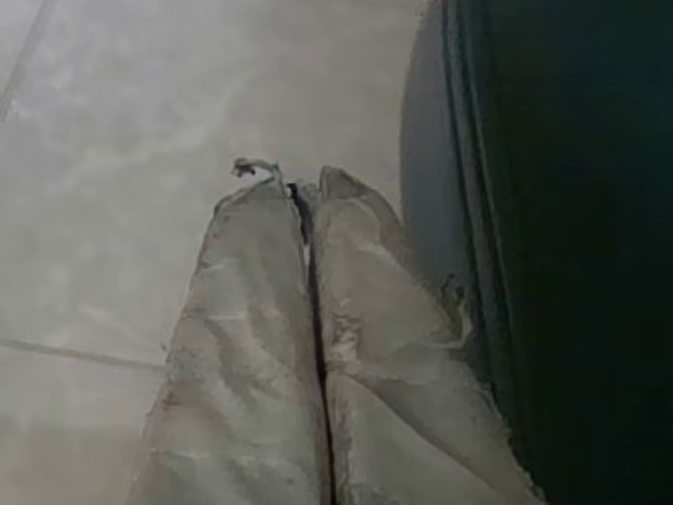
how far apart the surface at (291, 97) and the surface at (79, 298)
Somewhere around 13.8 inches.
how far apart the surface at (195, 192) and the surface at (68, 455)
Somewhere around 12.3 inches.
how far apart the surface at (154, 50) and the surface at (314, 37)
Somewhere around 7.2 inches.
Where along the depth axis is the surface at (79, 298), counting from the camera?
I'd estimate 34.6 inches.
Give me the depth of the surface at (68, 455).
The surface at (68, 455) sits about 30.4 inches away.
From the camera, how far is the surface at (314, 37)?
Maybe 46.8 inches.
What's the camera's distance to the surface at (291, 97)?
43.7 inches.
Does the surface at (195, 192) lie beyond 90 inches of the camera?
no
